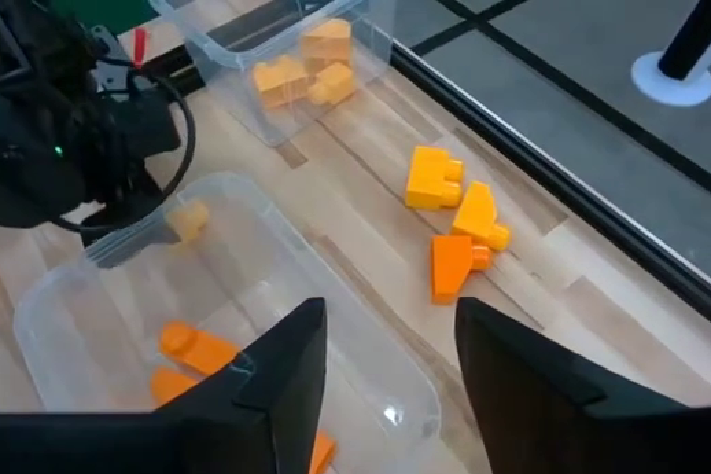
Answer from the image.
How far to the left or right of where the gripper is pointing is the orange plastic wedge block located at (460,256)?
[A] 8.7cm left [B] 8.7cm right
B
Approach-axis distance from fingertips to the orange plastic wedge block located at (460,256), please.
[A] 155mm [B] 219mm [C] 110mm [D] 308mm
D
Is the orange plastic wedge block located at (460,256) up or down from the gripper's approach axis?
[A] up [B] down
B
